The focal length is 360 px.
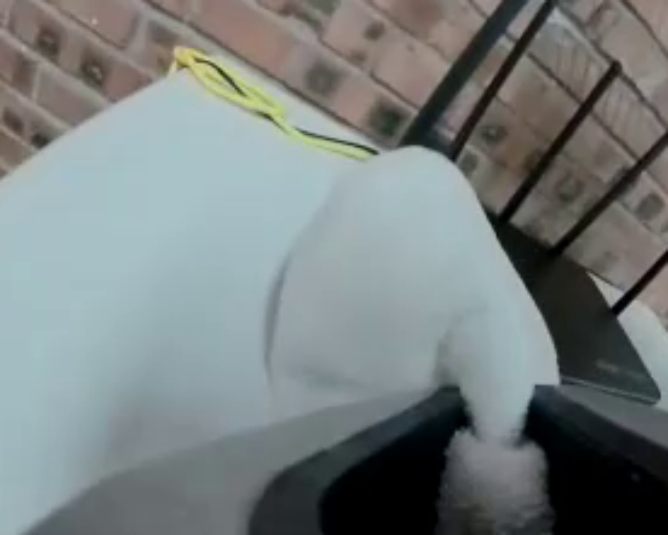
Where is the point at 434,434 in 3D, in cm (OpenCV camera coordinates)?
(2.2, 4.2, 8.6)

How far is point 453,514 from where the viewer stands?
8.9 cm

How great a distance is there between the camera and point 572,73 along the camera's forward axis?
30.4 cm

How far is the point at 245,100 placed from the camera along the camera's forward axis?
0.30 m

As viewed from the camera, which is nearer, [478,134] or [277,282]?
[277,282]

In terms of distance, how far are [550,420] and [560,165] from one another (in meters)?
0.41

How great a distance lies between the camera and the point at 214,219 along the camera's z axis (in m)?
0.22

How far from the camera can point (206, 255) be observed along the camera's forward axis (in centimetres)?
19.9

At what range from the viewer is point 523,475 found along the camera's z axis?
0.08 m

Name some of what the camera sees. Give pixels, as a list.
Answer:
- cloth (400, 291)

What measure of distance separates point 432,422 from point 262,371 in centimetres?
10.0

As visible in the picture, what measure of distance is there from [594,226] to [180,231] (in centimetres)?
50.2

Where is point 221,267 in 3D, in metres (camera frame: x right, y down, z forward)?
(-0.057, 0.001, 0.198)

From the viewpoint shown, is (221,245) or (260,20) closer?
(221,245)

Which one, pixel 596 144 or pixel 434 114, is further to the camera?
pixel 596 144

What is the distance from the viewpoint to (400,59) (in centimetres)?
33.7

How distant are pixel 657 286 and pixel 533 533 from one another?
2.206 feet

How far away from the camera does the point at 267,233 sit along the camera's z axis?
0.23 m
